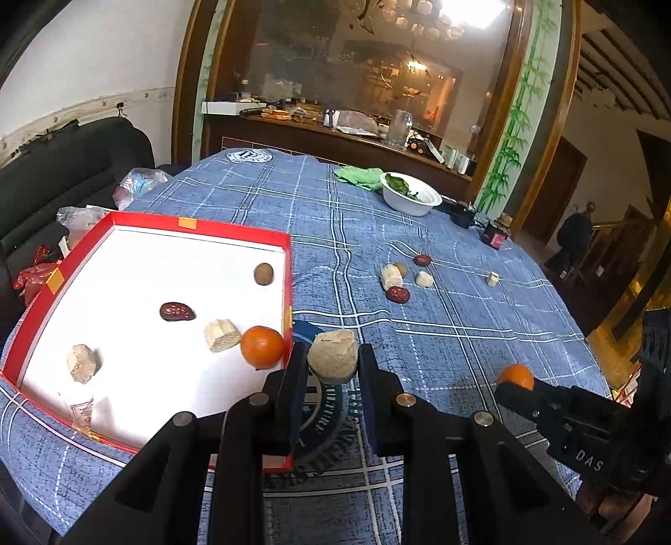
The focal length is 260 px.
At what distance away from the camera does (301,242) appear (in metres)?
0.334

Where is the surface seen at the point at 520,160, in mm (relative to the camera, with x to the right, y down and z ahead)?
(765, -502, 760)

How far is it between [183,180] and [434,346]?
479mm

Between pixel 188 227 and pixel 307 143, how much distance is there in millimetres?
706

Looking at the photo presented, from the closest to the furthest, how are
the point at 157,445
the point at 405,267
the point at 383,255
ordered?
the point at 157,445 < the point at 405,267 < the point at 383,255

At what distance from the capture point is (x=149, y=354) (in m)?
0.158

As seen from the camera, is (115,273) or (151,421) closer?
(151,421)

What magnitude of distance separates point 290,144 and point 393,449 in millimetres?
967

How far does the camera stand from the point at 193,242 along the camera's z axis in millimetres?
270

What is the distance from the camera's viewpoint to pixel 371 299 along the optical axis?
27.2cm

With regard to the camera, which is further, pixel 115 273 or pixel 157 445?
pixel 115 273

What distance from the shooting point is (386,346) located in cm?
22.9

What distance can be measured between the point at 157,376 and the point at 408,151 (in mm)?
918

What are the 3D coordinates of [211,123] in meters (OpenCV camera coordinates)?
(-0.536, -0.713, 0.893)

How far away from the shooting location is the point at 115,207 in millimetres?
675

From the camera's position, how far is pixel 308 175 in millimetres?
554

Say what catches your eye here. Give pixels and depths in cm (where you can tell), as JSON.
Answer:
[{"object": "green cloth", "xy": [361, 175], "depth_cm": 58.9}, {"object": "red tray", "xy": [201, 224], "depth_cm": 26.8}, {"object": "brown round fruit", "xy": [263, 273], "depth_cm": 24.6}, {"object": "red date", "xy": [177, 311], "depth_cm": 18.2}, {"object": "beige chunk", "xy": [332, 355], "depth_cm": 10.9}, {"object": "black sofa", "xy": [55, 168]}]

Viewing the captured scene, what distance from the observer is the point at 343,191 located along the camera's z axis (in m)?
0.519
